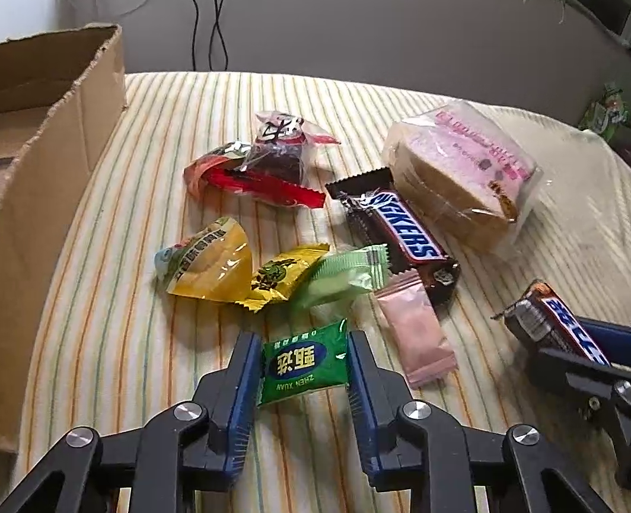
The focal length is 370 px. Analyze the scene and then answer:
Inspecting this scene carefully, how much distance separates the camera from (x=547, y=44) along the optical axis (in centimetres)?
58.0

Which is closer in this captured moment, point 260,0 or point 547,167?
point 547,167

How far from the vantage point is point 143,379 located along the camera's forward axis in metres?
0.118

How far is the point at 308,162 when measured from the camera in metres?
0.191

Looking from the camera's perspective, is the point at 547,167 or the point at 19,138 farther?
the point at 547,167

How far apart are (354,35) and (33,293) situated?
0.621 meters

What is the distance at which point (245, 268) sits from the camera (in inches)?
5.47

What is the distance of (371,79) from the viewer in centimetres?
62.5

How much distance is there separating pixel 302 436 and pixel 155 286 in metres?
0.086

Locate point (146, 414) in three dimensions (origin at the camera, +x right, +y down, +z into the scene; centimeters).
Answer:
(-5.9, 5.6, 10.9)

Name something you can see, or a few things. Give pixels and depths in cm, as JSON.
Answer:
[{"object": "open cardboard box", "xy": [13, 234], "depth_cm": 9.2}, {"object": "red-wrapped snack", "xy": [262, 166], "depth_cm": 17.0}, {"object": "pink sachet", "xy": [416, 335], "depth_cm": 14.4}, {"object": "pale green candy", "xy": [348, 276], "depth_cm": 14.4}, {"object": "small green snack packet", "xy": [305, 363], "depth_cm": 11.9}]

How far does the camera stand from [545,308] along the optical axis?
0.433ft

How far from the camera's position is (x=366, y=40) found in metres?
0.560

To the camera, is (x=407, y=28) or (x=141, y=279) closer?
(x=141, y=279)

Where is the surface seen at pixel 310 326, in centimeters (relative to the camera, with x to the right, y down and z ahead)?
(-0.2, 2.8, 14.5)

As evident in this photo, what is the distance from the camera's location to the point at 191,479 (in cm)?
6.5

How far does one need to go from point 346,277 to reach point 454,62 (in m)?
0.664
